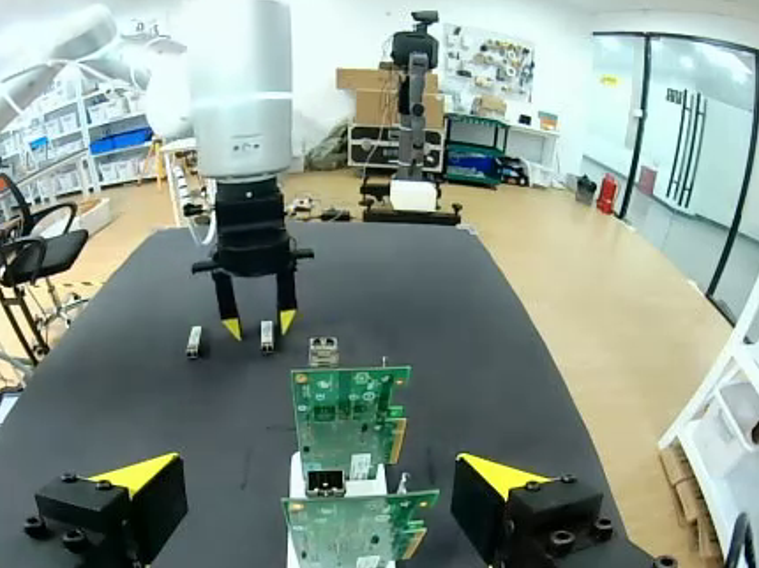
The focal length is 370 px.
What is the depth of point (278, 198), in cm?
34.4
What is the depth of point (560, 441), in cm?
31.5
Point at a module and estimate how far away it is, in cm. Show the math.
Location: (350, 426)
Edge pixels: (297, 423), (405, 423)
Size in the image = 405 − 297 = 108 px
True size ≈ 6.6 cm
Depth = focal length × true size / size in the image = 370 × 6.6 / 108 = 22.6 cm
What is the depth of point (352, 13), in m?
2.661
